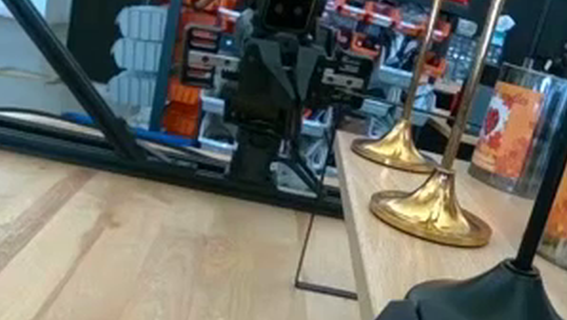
Which sits closer to the camera, point (170, 296) or the black holder at (505, 307), in this frame?
Answer: the black holder at (505, 307)
Looking at this photo, what's the depth of point (236, 172)?
Answer: Point (236, 172) sits about 78.5 centimetres away.
What is the distance between the camera and point (507, 279)?
Answer: The depth is 19.4 centimetres.
Give me the range from the camera to point (77, 180).
Answer: Maybe 70.4 centimetres.
Please tell me the depth of point (162, 96) as seen from the camera.
Answer: Somewhere near 305.3 centimetres.
Not the pixel distance, the real one: how far is the black holder at (505, 307) from point (44, 290)?
Answer: The distance is about 37.5 centimetres.
Of point (246, 170) and point (44, 290), which lies nearer to the camera?
Answer: Going with point (44, 290).
